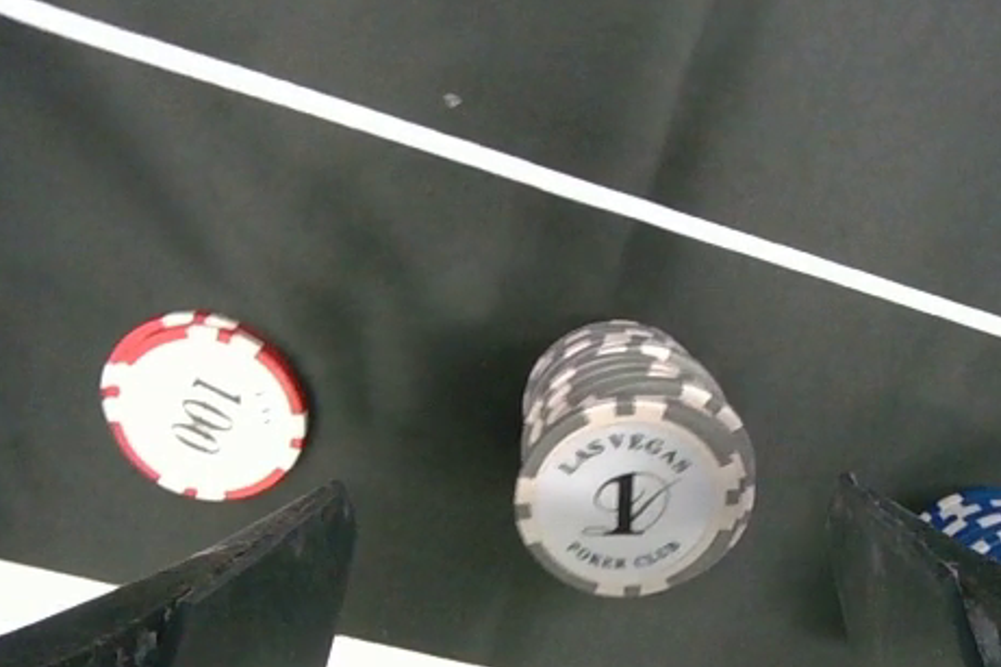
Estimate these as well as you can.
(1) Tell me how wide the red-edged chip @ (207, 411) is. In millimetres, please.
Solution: About 42 mm
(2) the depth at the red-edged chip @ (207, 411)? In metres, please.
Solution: About 0.179 m
